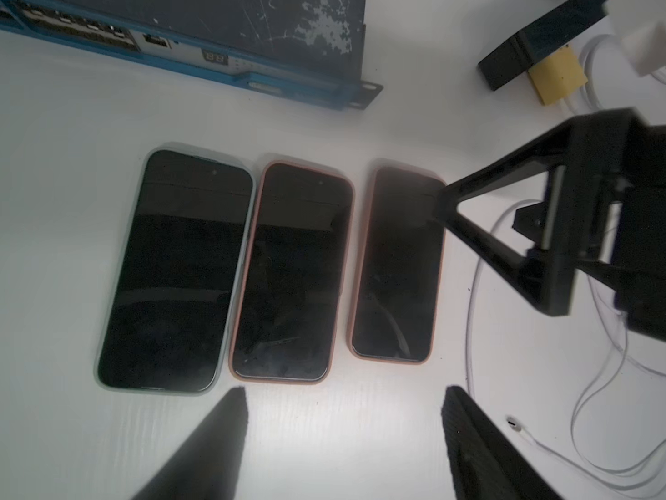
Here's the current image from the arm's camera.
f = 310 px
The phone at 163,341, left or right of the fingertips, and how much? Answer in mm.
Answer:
The lateral move that lines the hand up with the phone at 163,341 is 117 millimetres left.
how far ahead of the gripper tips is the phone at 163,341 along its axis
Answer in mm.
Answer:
Moving straight along its axis, the tool tip reaches the level of the phone at 163,341 after 83 millimetres.
